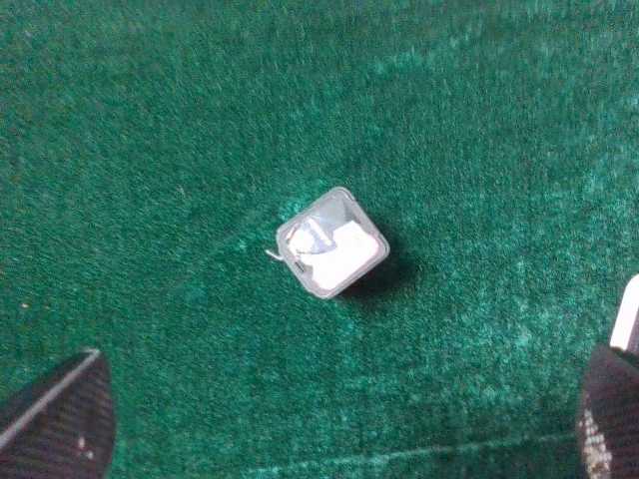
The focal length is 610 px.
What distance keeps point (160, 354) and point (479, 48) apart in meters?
0.266

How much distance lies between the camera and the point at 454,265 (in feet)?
1.191

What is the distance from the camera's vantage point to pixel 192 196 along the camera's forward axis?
0.366 m

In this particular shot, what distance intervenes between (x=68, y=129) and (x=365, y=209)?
7.29 inches

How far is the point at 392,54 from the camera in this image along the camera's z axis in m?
0.370

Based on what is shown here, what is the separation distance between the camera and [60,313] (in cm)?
36.3

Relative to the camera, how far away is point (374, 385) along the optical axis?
1.183ft

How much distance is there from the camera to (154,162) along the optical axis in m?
0.367

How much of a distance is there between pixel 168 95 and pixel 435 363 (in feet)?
0.746

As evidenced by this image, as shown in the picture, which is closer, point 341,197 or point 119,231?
point 341,197

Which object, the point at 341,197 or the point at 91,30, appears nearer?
the point at 341,197

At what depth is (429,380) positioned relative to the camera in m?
0.361

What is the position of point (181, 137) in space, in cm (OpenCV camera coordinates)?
(-8.3, -6.0, 36.8)

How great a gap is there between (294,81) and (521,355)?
0.213 meters

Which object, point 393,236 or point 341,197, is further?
point 393,236

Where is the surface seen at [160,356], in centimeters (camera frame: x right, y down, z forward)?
(-9.4, 7.2, 36.2)

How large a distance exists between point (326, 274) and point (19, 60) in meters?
0.240

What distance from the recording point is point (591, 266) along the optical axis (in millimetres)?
363

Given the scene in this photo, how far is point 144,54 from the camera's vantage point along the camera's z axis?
371 millimetres

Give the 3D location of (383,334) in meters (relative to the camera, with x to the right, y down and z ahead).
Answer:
(0.039, 0.059, 0.362)

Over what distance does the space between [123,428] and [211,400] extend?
54 millimetres
